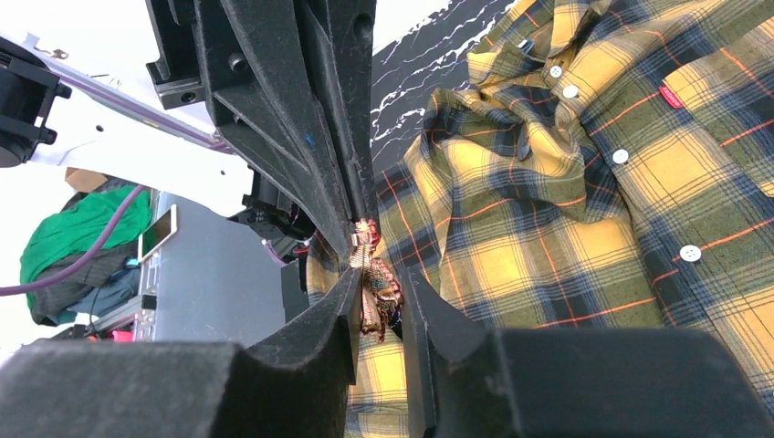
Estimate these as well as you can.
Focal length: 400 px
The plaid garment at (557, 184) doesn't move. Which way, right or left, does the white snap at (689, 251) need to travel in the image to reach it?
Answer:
left
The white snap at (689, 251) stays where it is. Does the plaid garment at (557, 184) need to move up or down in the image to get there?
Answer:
down
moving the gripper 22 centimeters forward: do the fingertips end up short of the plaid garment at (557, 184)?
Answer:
nope
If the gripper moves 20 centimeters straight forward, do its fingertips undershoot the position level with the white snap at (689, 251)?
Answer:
nope
